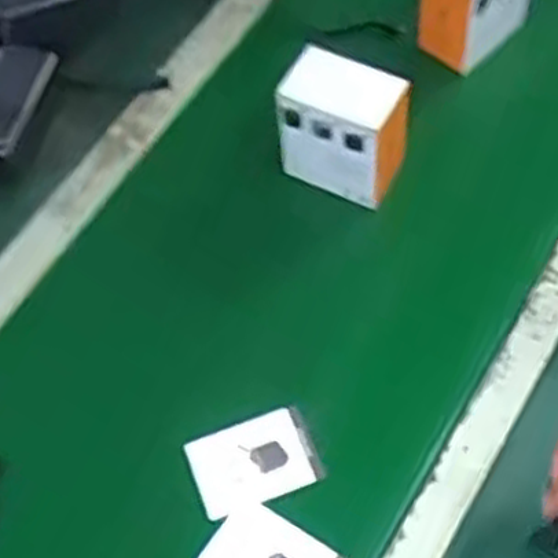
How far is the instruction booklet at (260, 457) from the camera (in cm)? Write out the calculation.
Edges: (195, 484), (310, 440)
Real size: about 10.4 cm
Apparent size = sqrt((310 - 195)^2 + (484 - 440)^2) = 123 px
Focal length: about 950 px
Depth = focal length * real size / apparent size = 950 * 10.4 / 123 = 80.3 cm
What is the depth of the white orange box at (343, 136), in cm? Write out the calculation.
Edges: (275, 101), (405, 150)
Real size: about 12.9 cm
Apparent size = sqrt((405 - 275)^2 + (150 - 101)^2) = 139 px
Depth = focal length * real size / apparent size = 950 * 12.9 / 139 = 88.2 cm
